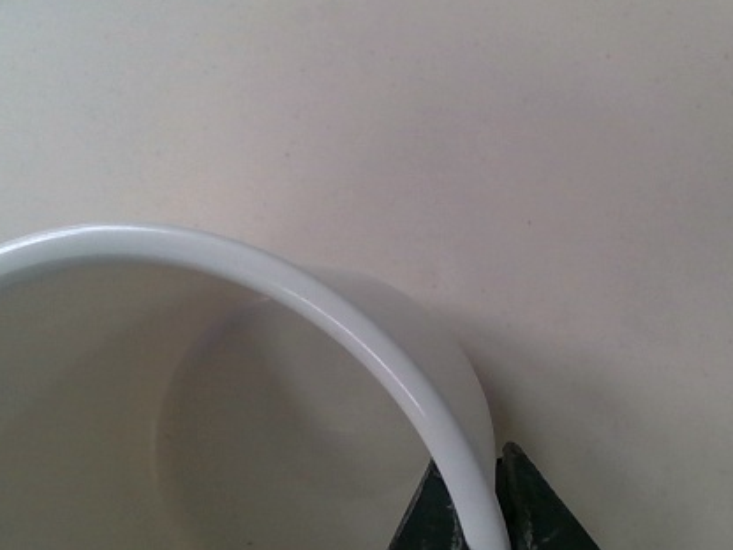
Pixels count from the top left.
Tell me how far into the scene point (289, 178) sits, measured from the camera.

About 17.9 centimeters.

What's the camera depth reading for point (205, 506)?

About 16.9 centimeters.

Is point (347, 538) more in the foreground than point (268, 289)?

No.

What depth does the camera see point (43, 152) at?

About 18.7 centimeters.

